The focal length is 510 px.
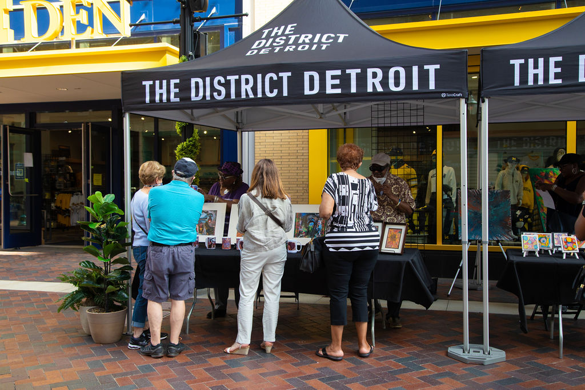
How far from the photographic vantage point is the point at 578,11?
779cm

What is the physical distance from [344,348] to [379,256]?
0.93m

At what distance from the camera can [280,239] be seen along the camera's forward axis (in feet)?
15.3

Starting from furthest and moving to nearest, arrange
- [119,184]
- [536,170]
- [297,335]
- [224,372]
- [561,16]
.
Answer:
[119,184] → [561,16] → [536,170] → [297,335] → [224,372]

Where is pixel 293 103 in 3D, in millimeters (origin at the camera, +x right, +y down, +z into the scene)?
(13, -840, 4660)

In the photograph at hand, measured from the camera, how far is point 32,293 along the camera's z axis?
7254 mm

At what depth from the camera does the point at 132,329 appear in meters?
5.30

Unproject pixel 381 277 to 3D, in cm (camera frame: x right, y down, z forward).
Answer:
(83, 77, 473)

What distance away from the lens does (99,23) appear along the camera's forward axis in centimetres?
960

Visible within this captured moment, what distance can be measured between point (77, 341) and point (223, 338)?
1.46m

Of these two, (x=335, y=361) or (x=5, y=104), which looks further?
(x=5, y=104)

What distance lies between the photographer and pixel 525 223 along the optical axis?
28.1ft

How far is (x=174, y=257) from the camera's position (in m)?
4.48

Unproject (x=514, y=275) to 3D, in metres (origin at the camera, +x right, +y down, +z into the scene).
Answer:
(2.06, 0.75, 4.74)

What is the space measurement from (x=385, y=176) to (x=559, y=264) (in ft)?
6.05

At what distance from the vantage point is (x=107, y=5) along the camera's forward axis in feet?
31.0

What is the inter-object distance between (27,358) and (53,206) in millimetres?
9330

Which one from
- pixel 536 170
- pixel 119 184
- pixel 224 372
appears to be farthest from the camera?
pixel 119 184

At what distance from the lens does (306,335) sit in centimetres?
530

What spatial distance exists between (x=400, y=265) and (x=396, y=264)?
0.04 metres

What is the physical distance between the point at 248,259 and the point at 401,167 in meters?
5.17

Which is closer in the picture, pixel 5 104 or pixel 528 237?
pixel 528 237

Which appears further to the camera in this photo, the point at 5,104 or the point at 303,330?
the point at 5,104
